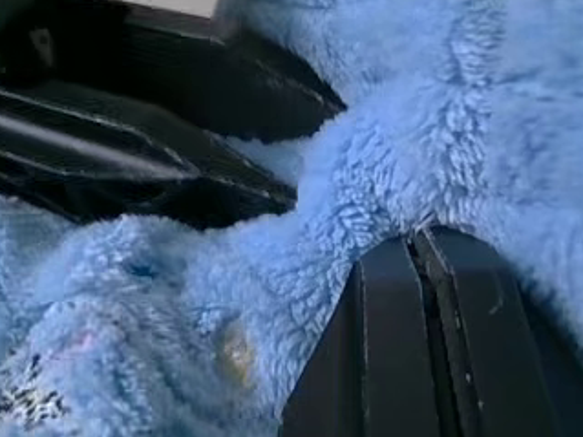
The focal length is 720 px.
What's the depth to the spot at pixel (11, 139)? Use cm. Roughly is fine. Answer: Approx. 12 centimeters
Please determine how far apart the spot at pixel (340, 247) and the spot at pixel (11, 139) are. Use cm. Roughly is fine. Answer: Approx. 6 centimeters
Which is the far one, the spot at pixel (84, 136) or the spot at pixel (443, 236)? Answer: The spot at pixel (84, 136)
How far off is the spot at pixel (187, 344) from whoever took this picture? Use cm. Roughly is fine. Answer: Approx. 9 centimeters
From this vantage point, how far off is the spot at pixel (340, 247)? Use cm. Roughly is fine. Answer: Approx. 10 centimeters
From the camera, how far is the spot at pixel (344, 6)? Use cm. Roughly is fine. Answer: Approx. 12 centimeters
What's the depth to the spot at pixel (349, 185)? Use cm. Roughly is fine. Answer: Approx. 10 centimeters
